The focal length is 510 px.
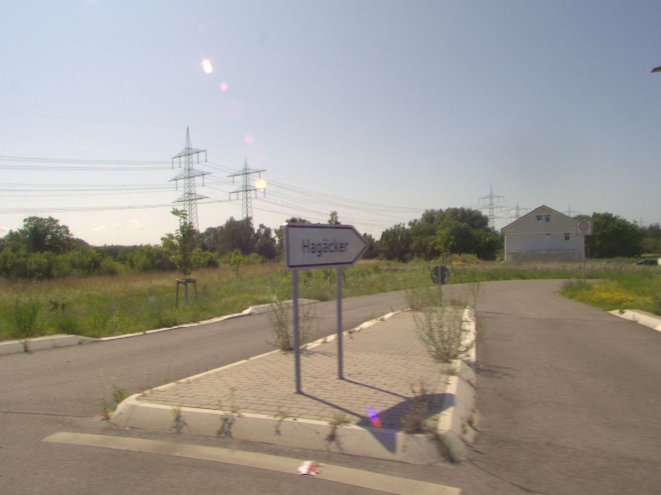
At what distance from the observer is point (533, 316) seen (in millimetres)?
14405

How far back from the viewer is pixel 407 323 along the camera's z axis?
11.9 m

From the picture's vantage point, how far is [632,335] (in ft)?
34.6

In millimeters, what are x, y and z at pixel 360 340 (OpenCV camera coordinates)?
(545, 1655, 9428)

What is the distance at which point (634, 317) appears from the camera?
528 inches

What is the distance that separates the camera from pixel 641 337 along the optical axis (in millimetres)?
10206

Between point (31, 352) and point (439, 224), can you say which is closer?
point (31, 352)

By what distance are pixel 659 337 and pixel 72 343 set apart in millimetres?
11278

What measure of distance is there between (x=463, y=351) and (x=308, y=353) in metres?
2.23

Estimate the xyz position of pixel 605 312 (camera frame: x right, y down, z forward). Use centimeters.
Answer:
(822, 189, 1561)

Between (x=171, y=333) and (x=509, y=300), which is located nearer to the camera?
(x=171, y=333)

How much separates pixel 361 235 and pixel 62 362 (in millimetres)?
4899

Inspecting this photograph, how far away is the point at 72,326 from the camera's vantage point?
10028 millimetres

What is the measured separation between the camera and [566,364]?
24.5ft

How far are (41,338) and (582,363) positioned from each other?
29.4ft

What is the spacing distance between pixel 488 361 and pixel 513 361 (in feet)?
1.20

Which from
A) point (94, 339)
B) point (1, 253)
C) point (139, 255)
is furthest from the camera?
point (139, 255)

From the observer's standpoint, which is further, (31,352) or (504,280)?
(504,280)

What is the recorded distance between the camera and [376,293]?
23707 mm

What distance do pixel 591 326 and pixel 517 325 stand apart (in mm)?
1676

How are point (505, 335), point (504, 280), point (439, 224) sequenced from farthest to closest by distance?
point (439, 224) → point (504, 280) → point (505, 335)

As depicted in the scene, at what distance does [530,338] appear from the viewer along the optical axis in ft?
32.6

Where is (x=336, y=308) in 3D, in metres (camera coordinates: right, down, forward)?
(0.18, 1.88, 16.32)
